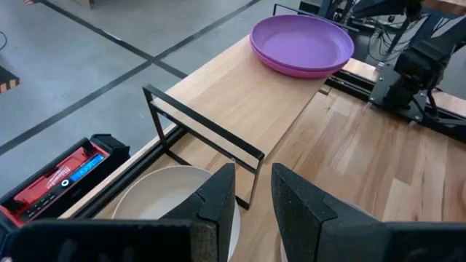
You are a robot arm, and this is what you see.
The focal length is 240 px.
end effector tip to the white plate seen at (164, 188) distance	35.0 cm
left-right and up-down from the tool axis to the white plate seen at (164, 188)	left by 13.7 cm, down by 18.3 cm
